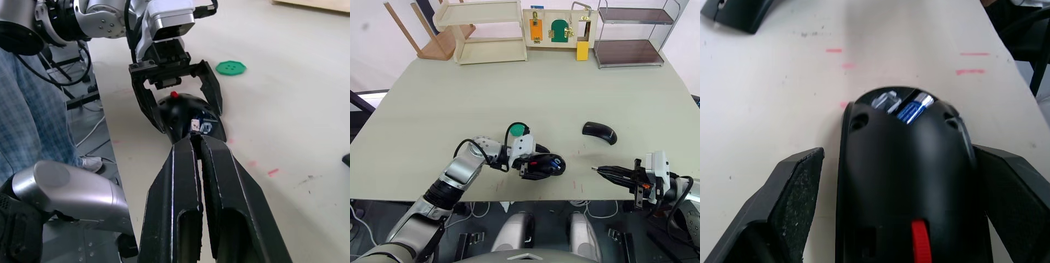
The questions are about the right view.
In terms of distance to the camera, between the spot at pixel x=1003, y=153 and the slim blue battery at x=915, y=108 the larger belongs to the slim blue battery at x=915, y=108.
The spot at pixel x=870, y=49 appears at a camera distance of 16.6 cm.
The estimated distance from the slim blue battery at x=915, y=108 to the spot at pixel x=884, y=67 is 6.0 cm.
As for the spot at pixel x=722, y=11 and the spot at pixel x=809, y=203, the farther away is the spot at pixel x=722, y=11.
